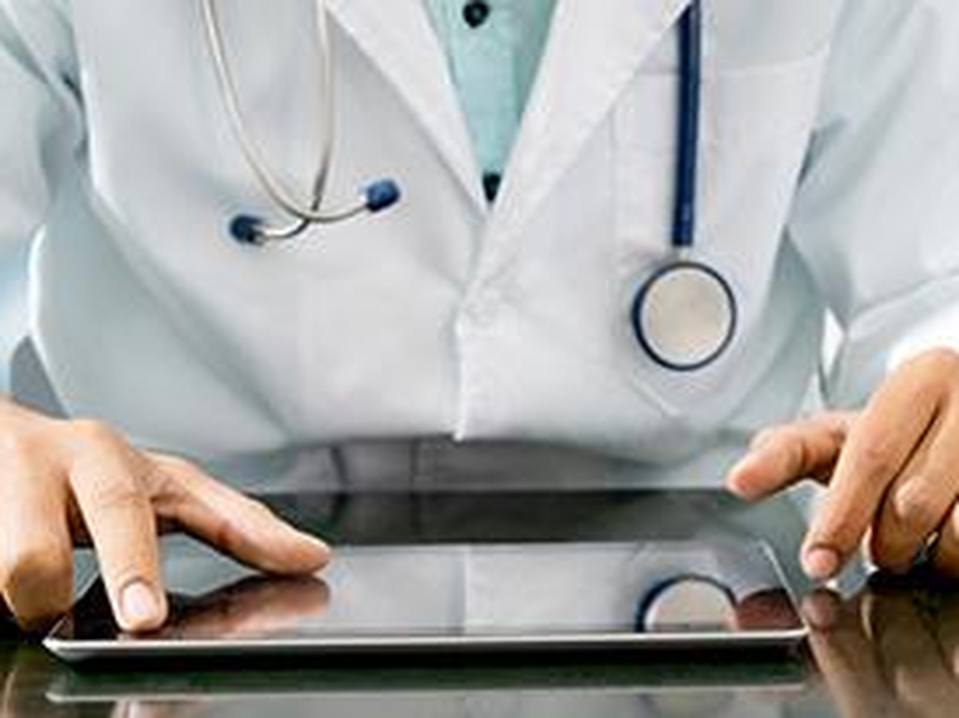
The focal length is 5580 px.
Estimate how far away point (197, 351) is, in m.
2.360
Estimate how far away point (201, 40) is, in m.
2.240
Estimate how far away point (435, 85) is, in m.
2.241
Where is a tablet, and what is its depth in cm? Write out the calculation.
Location: (463, 604)
Edges: (50, 639), (785, 590)
Span in the image = sqrt((785 - 50)^2 + (639 - 590)^2) = 737 px
Physical span ≈ 23.0 cm
Depth = focal length * physical span / span in the image = 5580 * 23.0 / 737 = 174.1 cm
